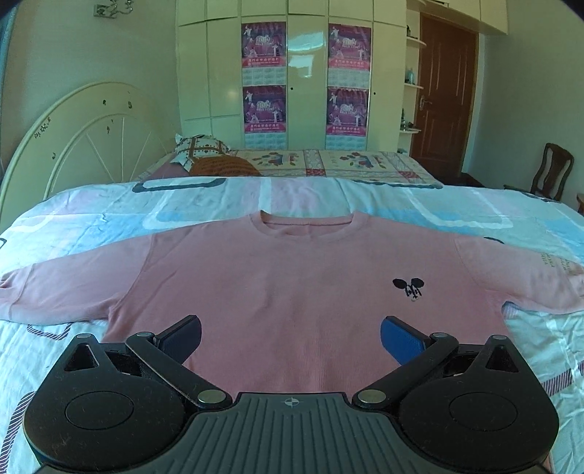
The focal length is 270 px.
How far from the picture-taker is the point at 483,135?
2560mm

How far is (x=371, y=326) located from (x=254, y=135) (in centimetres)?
241.2

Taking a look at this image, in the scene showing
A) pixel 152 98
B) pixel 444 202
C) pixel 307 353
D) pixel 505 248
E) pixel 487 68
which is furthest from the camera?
pixel 487 68

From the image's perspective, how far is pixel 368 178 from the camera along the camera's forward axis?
4.919ft

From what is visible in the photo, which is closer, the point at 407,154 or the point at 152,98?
the point at 152,98

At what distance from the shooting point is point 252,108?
221.0cm

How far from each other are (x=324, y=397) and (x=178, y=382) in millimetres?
40

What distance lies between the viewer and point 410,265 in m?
0.37

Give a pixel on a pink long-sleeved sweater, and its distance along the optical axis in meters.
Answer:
(292,284), 0.346 meters

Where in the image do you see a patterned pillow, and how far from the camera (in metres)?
[201,148], 1.603 metres

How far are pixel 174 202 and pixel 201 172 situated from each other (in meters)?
0.89

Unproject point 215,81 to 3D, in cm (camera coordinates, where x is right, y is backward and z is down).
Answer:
(-69.1, -203.1, -153.0)

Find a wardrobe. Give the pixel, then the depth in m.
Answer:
[303,84], 2.098 m

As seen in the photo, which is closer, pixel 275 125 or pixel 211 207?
pixel 211 207

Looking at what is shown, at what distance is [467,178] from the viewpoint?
292.4cm

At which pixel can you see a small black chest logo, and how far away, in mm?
(408,288), 334 mm

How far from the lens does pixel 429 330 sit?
278 mm

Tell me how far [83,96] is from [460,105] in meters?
3.66

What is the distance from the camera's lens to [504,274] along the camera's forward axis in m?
0.35

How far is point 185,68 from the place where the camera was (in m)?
1.92

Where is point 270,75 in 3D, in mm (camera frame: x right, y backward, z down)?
(-194, -2039, -1560)
